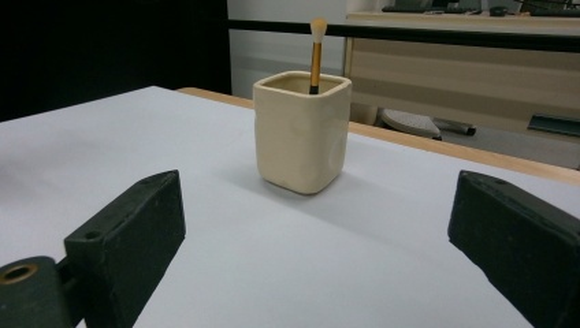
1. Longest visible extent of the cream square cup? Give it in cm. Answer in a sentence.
The physical length of the cream square cup comes to roughly 13.4 cm.
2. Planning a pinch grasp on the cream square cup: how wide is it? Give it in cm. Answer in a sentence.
The width of the cream square cup is 9.3 cm.
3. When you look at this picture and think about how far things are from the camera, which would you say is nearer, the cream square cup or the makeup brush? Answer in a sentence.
The nearer to the camera, of the cream square cup and the makeup brush, is the makeup brush.
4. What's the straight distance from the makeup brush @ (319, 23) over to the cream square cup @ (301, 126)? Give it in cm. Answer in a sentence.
Going straight from the makeup brush @ (319, 23) to the cream square cup @ (301, 126) covers 8.4 cm.
